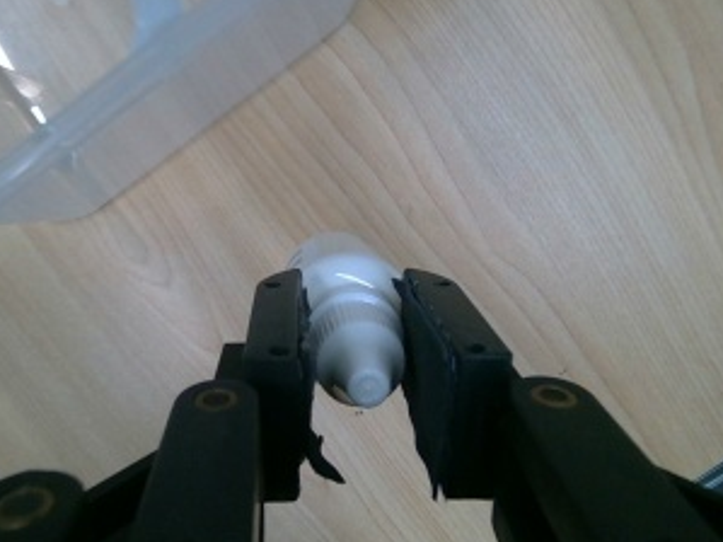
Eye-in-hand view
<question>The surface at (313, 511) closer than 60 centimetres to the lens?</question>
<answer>Yes.</answer>
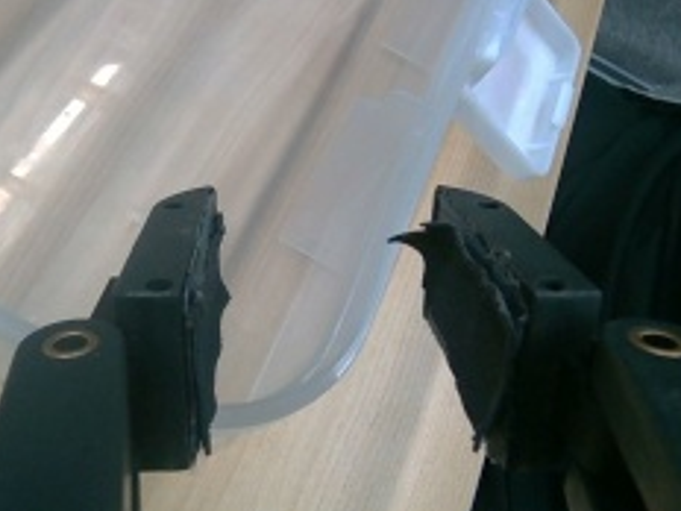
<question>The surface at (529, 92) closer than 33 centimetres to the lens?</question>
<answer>Yes.</answer>
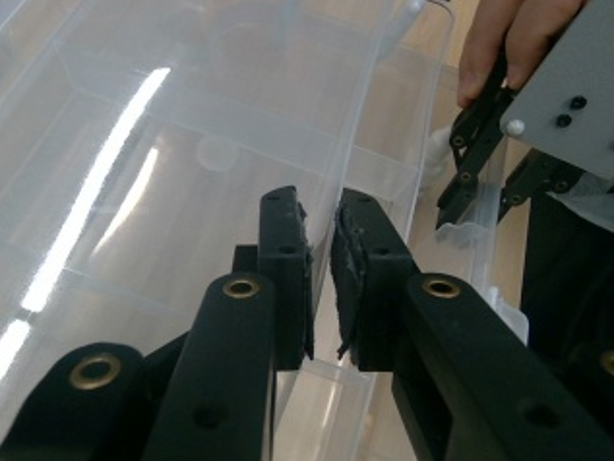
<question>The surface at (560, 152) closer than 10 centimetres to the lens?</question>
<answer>No.</answer>
